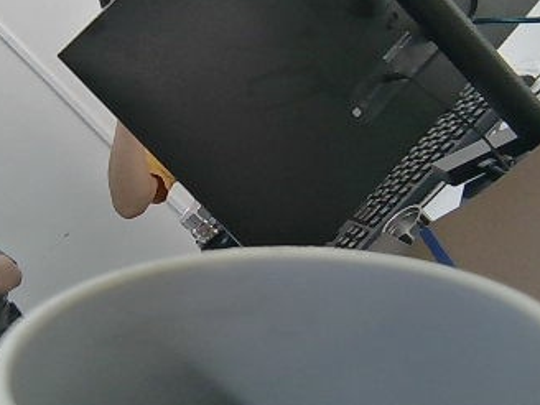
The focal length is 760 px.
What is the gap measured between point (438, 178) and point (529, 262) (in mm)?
369

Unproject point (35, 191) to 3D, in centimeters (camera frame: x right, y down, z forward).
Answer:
(-81.2, -3.7, 258.7)

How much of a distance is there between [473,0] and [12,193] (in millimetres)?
2084

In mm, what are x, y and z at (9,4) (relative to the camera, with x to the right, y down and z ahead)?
(-843, -642, 2411)

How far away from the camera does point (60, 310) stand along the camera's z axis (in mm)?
126

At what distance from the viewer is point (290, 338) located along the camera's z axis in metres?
0.150

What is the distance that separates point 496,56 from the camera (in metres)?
0.726

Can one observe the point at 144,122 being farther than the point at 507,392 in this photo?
Yes

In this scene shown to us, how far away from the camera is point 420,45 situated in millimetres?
799

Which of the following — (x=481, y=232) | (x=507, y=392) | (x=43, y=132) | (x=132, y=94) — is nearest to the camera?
(x=507, y=392)

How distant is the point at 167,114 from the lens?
0.712 metres

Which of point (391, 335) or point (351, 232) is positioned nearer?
point (391, 335)

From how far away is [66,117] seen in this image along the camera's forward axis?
2.530 m

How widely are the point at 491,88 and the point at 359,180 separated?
0.153 m

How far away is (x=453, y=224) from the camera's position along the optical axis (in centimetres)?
67.9

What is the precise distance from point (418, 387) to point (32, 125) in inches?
100.05

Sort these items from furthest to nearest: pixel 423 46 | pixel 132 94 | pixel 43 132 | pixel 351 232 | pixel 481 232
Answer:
pixel 43 132, pixel 351 232, pixel 423 46, pixel 132 94, pixel 481 232

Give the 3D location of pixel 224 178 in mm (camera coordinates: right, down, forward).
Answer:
(-44, -23, 738)

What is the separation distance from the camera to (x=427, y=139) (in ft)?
3.174

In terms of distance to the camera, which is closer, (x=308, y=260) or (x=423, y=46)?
(x=308, y=260)

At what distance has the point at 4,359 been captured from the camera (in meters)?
0.115

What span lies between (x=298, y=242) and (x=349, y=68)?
0.182 meters

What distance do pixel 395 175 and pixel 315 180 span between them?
0.814 ft
